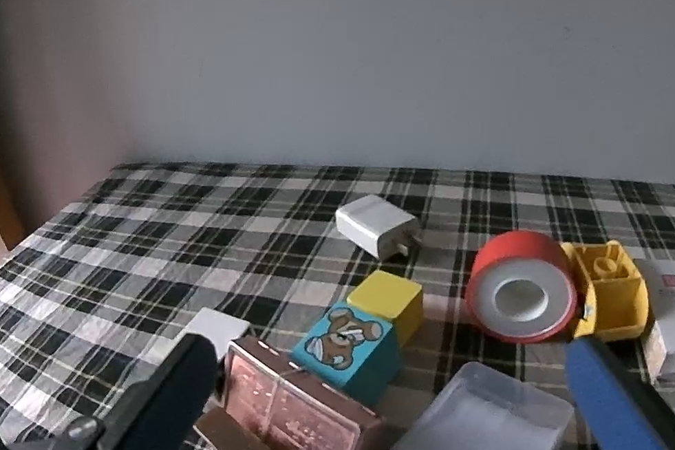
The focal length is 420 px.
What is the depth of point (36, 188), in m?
0.542
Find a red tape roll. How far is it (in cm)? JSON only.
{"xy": [522, 295], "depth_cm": 20.3}
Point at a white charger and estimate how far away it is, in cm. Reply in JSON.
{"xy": [373, 223], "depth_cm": 28.3}
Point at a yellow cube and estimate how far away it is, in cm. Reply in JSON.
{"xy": [384, 295], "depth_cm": 21.0}
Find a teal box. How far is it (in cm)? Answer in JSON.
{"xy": [350, 348], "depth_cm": 17.3}
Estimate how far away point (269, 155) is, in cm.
42.8
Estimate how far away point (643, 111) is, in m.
0.329
